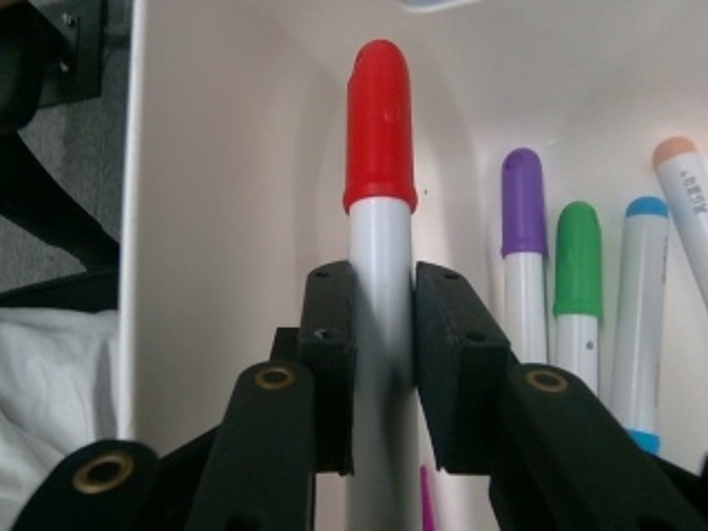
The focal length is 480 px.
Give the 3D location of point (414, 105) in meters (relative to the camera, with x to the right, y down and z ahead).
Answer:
(0.023, -0.062, 0.188)

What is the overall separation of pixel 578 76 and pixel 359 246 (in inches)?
5.13

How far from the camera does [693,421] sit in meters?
0.178

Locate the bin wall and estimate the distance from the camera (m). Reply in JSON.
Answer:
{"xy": [231, 167], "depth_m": 0.111}

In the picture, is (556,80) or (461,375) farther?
(556,80)

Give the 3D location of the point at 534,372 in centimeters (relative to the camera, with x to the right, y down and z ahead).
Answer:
(2.6, 1.6, 7.2)

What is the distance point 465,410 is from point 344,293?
0.030 meters

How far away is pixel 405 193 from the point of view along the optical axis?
0.371 ft

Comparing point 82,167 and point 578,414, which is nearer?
point 578,414

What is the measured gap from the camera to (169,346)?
64 mm

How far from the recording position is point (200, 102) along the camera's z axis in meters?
0.100

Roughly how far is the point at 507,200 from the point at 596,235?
35 millimetres

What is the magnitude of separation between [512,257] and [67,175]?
1.151 metres

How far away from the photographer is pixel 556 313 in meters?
0.183

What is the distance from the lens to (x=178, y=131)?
0.296 ft

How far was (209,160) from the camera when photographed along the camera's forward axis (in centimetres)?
10.0

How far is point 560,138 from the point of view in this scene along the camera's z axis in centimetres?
20.5

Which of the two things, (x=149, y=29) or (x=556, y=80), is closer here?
(x=149, y=29)
